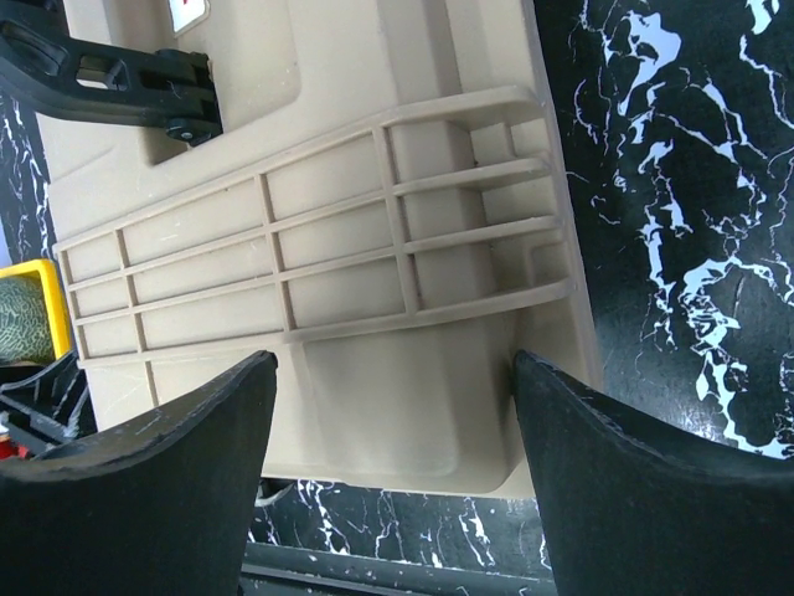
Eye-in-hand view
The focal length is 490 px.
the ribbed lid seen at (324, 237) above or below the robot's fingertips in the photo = Above
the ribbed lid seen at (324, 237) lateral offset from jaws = Left by 2.2 centimetres
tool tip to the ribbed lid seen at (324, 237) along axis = 3.1 centimetres
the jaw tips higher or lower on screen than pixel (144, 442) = Higher
